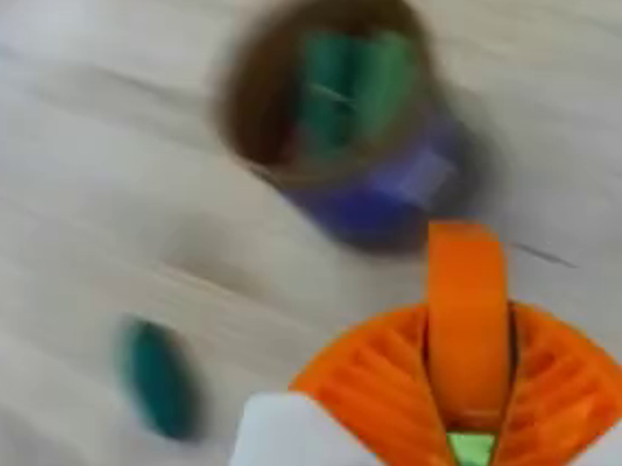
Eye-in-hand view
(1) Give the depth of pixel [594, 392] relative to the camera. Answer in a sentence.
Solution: Pixel [594, 392] lies at roughly 149 mm from the camera.
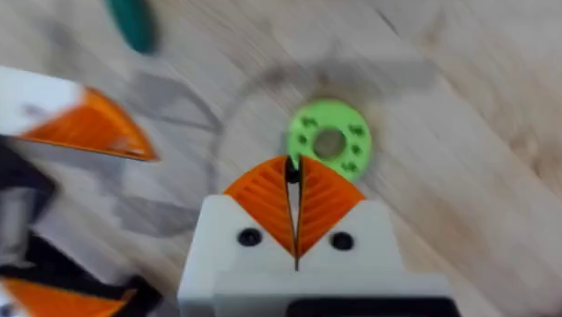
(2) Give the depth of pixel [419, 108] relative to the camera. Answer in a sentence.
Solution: Pixel [419, 108] lies at roughly 363 mm from the camera.
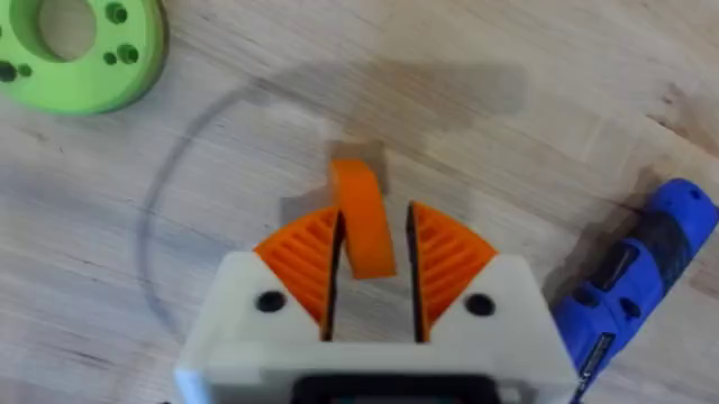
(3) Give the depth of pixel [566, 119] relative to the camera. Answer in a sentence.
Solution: Pixel [566, 119] lies at roughly 273 mm from the camera.
